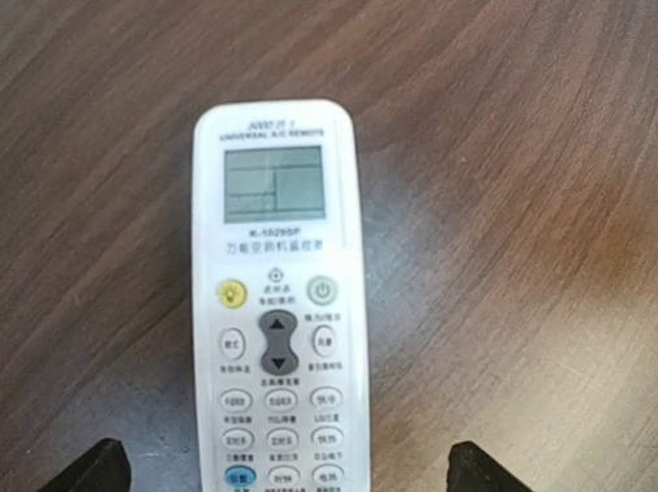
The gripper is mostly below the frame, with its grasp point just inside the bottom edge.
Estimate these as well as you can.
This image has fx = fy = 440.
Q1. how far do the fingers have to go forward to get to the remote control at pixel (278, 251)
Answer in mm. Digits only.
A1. 47

